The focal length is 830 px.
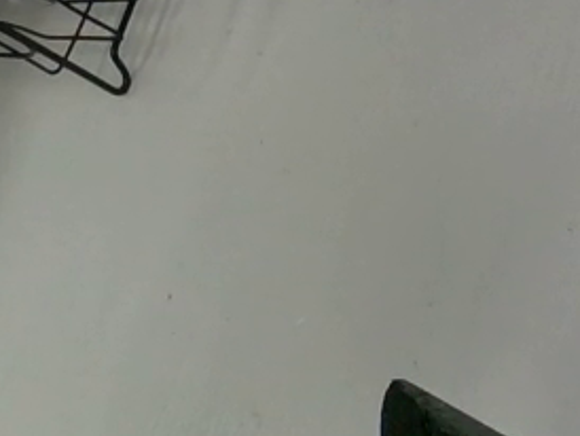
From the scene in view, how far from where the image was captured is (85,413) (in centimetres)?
42.3

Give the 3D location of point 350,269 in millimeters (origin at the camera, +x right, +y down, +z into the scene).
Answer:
(26, 23, 376)

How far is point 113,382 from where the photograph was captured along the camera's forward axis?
42.1 cm

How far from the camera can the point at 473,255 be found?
35.0 centimetres

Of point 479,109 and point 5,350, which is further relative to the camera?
point 5,350

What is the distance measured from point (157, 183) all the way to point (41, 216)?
0.300ft

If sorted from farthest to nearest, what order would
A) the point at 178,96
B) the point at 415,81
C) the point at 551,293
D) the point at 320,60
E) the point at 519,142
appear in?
1. the point at 178,96
2. the point at 320,60
3. the point at 415,81
4. the point at 519,142
5. the point at 551,293

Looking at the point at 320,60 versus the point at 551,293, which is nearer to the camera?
the point at 551,293

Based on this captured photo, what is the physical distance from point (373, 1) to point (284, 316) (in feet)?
0.528

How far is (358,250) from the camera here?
14.84 inches

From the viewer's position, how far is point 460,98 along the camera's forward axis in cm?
37.9

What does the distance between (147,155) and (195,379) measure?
0.456ft

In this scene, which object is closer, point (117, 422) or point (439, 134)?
point (439, 134)

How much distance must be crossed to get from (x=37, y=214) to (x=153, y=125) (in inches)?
3.78

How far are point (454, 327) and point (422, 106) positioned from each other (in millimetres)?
103

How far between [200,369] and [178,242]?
0.071 meters

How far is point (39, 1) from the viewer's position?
574mm

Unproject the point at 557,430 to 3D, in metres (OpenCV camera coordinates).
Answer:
(0.094, 0.077, 0.310)

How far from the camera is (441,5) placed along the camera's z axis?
40.2 cm

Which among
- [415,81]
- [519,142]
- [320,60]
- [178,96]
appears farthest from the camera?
[178,96]

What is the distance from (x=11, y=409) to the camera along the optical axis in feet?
1.480

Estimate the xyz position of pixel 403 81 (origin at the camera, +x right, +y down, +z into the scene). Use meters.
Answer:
(0.050, -0.062, 0.398)

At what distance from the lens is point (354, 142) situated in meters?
0.399
